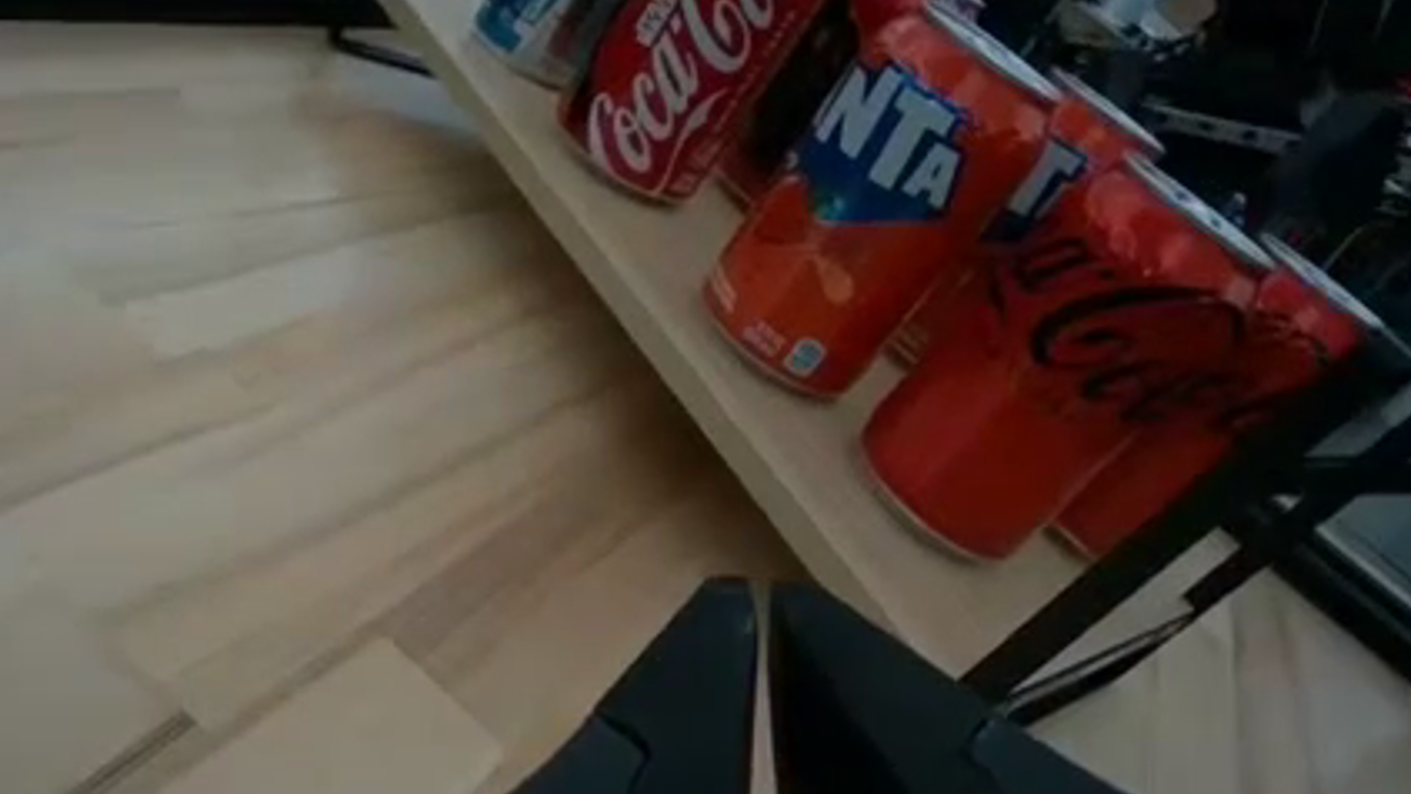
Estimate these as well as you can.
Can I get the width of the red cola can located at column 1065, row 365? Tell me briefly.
6.7 centimetres, roughly.
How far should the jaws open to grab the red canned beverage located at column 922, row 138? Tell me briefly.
Something like 5.8 centimetres.
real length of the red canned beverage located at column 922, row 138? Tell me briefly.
It's about 11.8 centimetres long.
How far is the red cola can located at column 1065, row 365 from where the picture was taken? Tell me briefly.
I'd say 30.6 centimetres.
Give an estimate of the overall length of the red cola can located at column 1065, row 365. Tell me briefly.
Around 12.3 centimetres long.
